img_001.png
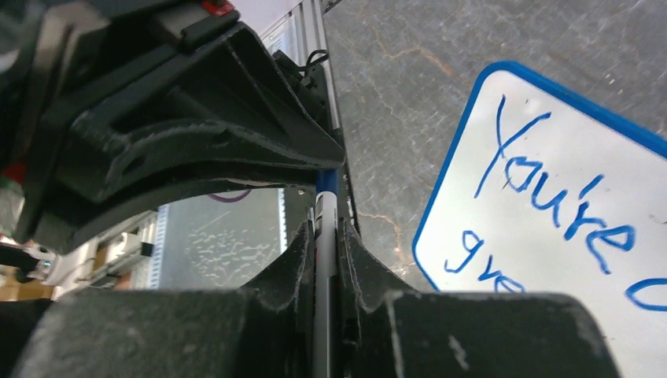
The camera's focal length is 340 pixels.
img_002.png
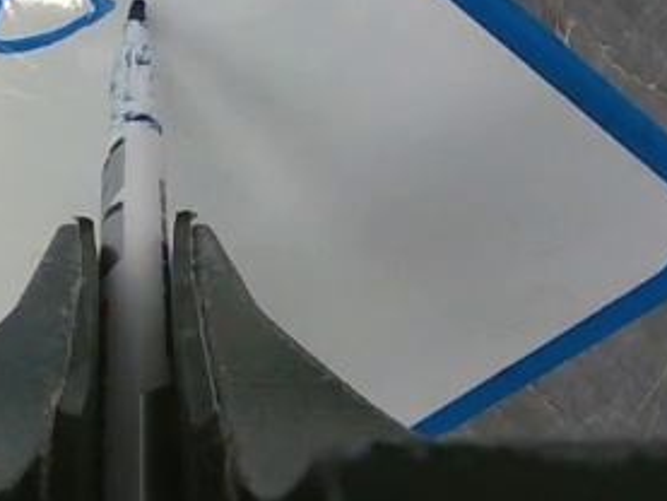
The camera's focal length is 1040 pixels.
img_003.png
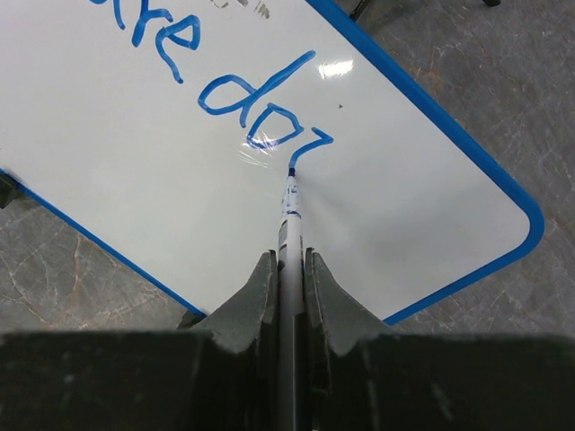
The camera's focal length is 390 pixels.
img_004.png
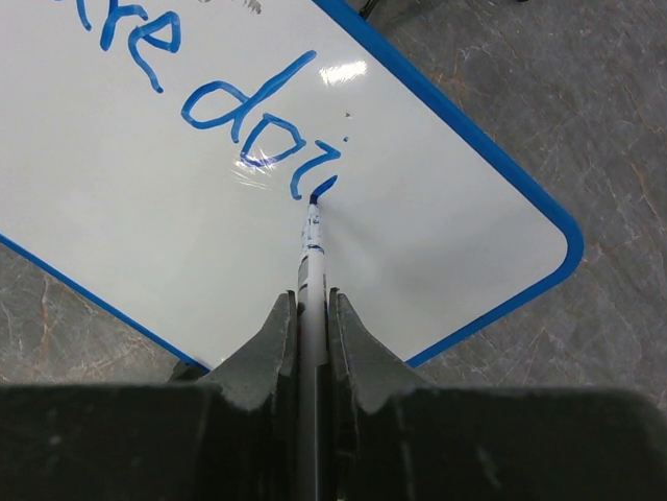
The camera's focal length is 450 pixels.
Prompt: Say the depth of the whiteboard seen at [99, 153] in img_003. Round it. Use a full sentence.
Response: The z-distance from the camera to the whiteboard seen at [99, 153] in img_003 is 22 cm.

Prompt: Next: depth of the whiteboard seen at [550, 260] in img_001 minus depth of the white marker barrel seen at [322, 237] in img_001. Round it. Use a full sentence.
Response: The whiteboard seen at [550, 260] in img_001 is more remote from the camera than the white marker barrel seen at [322, 237] in img_001 by 9 cm.

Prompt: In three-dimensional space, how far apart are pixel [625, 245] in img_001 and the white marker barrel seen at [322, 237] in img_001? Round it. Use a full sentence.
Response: The estimated distance from the white marker barrel seen at [322, 237] in img_001 to pixel [625, 245] in img_001 is 16 cm.

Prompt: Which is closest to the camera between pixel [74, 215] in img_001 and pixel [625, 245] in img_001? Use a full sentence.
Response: Of pixel [74, 215] in img_001 and pixel [625, 245] in img_001, the one in front from the camera's view is pixel [74, 215] in img_001.

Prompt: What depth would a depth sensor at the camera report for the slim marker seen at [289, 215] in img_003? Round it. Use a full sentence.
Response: From the lens, the slim marker seen at [289, 215] in img_003 is about 14 cm away.

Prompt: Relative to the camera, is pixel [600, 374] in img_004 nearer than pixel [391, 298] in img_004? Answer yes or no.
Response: No

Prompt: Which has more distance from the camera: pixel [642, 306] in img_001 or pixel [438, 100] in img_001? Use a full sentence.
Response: Looking at pixel [438, 100] in img_001 and pixel [642, 306] in img_001, the one further back is pixel [438, 100] in img_001.

